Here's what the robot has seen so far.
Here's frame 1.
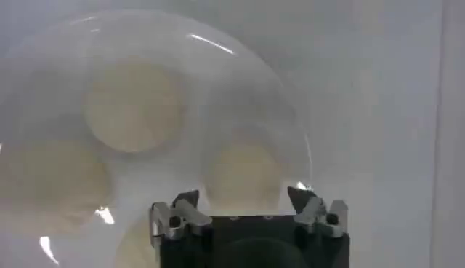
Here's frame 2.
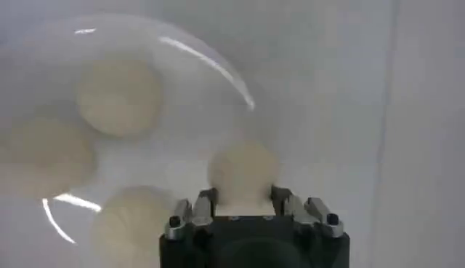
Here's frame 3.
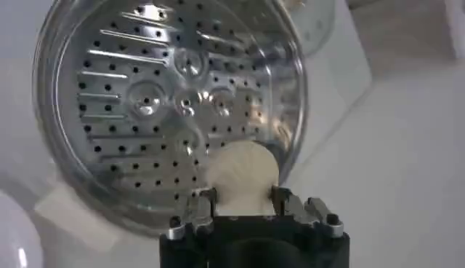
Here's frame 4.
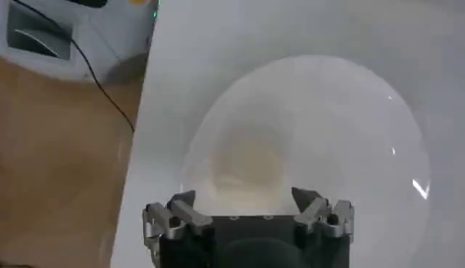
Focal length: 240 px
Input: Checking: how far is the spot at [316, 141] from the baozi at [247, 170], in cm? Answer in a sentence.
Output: Going straight from the spot at [316, 141] to the baozi at [247, 170] covers 9.4 cm.
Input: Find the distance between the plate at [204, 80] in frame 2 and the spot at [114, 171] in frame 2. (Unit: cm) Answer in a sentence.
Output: The straight-line distance between the plate at [204, 80] in frame 2 and the spot at [114, 171] in frame 2 is 14.2 cm.
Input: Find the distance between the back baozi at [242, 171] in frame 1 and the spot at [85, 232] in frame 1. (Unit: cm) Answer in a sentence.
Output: The distance separating the back baozi at [242, 171] in frame 1 and the spot at [85, 232] in frame 1 is roughly 15.5 cm.
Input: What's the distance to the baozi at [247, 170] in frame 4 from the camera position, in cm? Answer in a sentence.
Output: The distance from the camera to the baozi at [247, 170] in frame 4 is 27.9 cm.
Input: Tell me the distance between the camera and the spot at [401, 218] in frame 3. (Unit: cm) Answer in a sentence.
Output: The depth at the spot at [401, 218] in frame 3 is 39.5 cm.
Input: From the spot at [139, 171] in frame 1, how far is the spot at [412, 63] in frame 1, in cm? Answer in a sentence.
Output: A straight line from the spot at [139, 171] in frame 1 to the spot at [412, 63] in frame 1 would be 36.5 cm long.
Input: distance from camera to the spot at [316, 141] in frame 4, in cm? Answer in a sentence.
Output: The spot at [316, 141] in frame 4 sits 29.2 cm from the camera.
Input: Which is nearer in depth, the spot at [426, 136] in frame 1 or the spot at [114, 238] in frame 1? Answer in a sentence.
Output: Of the two, the spot at [426, 136] in frame 1 and the spot at [114, 238] in frame 1, the one nearest the camera is the spot at [114, 238] in frame 1.
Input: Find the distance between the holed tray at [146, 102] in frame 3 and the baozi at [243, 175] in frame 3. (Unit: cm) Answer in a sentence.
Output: The Euclidean distance from the holed tray at [146, 102] in frame 3 to the baozi at [243, 175] in frame 3 measures 16.4 cm.
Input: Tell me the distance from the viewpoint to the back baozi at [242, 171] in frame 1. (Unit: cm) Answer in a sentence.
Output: The back baozi at [242, 171] in frame 1 has a depth from the camera of 24.6 cm.
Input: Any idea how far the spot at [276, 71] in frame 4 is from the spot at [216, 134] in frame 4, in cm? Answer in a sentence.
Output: The distance of the spot at [276, 71] in frame 4 from the spot at [216, 134] in frame 4 is about 9.6 cm.
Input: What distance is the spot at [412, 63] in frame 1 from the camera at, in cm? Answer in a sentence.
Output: The depth at the spot at [412, 63] in frame 1 is 31.4 cm.
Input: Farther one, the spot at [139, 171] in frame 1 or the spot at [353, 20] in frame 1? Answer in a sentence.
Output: Of the spot at [139, 171] in frame 1 and the spot at [353, 20] in frame 1, the one sitting further away is the spot at [353, 20] in frame 1.
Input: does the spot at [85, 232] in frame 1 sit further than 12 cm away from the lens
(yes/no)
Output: Yes.
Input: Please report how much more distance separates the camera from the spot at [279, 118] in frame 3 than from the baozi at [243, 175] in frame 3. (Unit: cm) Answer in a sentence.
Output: The spot at [279, 118] in frame 3 is farther from the camera than the baozi at [243, 175] in frame 3 by 16.3 cm.
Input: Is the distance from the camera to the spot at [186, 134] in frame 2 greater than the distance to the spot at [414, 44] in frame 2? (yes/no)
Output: No.
